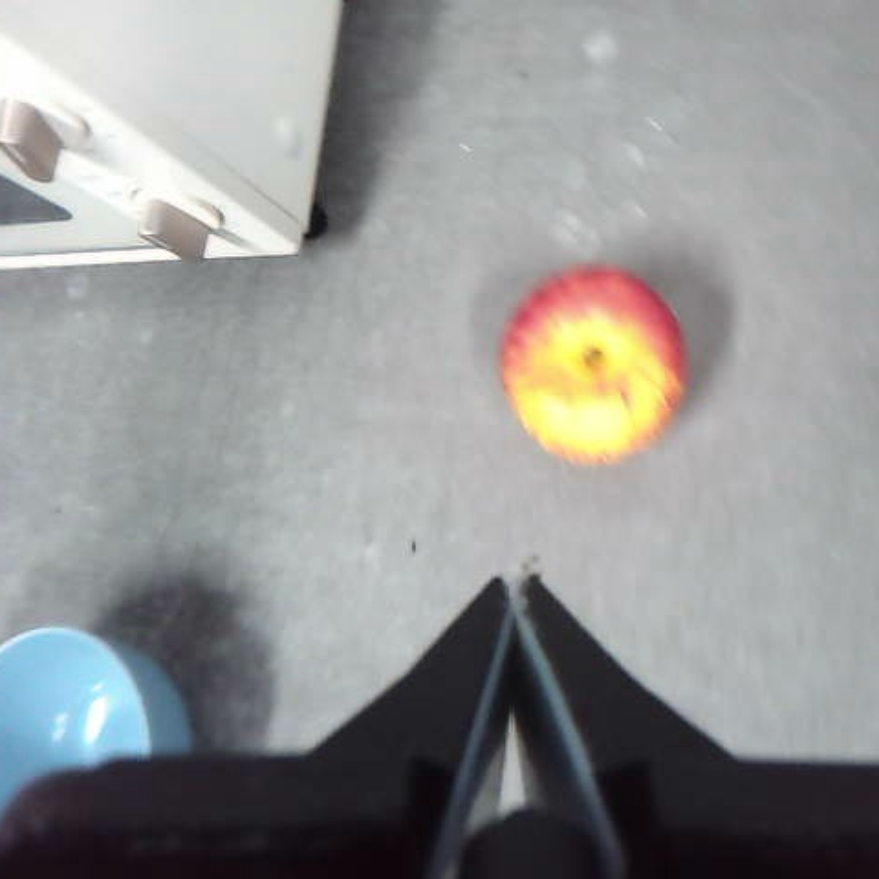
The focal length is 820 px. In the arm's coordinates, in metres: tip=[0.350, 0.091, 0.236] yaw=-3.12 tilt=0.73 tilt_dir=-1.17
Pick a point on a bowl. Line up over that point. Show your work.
Bowl: pixel (61, 700)
Where the gripper would land: (681, 656)
Gap right in the image: about -0.299 m
Gap up in the image: about -0.022 m
Image right, in the arm's axes = (cos(yaw), sin(yaw)) = (cos(-3.12), sin(-3.12)) = (-1.000, -0.022)
Image up, in the arm's axes = (-sin(yaw), cos(yaw)) = (0.022, -1.000)
Move = gap right * image right + gap up * image up = -0.299 * (-1.000, -0.022) + (-0.022) * (0.022, -1.000) = (0.299, 0.029) m
Goal = tip + move = (0.350, 0.091) + (0.299, 0.029) = (0.649, 0.120) m
Distance to move = sqrt(0.299^2 + 0.029^2) = 0.300 m
Lined up before moving (within 0.02 m)? 0.300 >= 0.02, so no
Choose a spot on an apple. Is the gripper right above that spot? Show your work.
Apple: pixel (596, 348)
Where the gripper would land: (681, 656)
Gap right in the image: about -0.019 m
Gap up in the image: about 0.110 m
Image right, in the arm's axes = (cos(yaw), sin(yaw)) = (cos(-3.12), sin(-3.12)) = (-1.000, -0.022)
Image up, in the arm's axes = (-sin(yaw), cos(yaw)) = (0.022, -1.000)
Move = gap right * image right + gap up * image up = -0.019 * (-1.000, -0.022) + 0.110 * (0.022, -1.000) = (0.021, -0.110) m
Goal = tip + move = (0.350, 0.091) + (0.021, -0.110) = (0.371, -0.019) m
Distance to move = sqrt(0.021^2 + (-0.110)^2) = 0.112 m
Lined up (within 0.02 m)? 0.112 >= 0.02, so no
